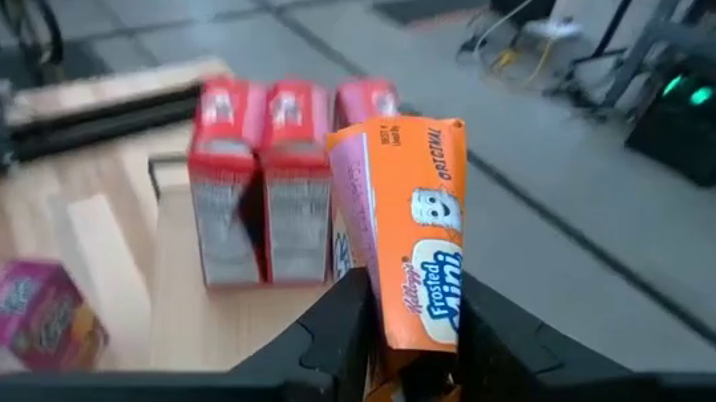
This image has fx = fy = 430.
(1) how far away is the orange cereal box at (415, 239) from the spot at (521, 139)
No need to be exact.
Solution: 2.4 m.
(2) Which has the larger depth value, the orange cereal box at (415, 239) or the spot at (490, 173)?
Solution: The spot at (490, 173).
(3) Quick one: depth of the spot at (691, 321)? No need to be exact.
Solution: 1.5 m.
(4) If you measured from the camera, would the spot at (21, 362) or the spot at (521, 139) be closer?
Solution: The spot at (21, 362).
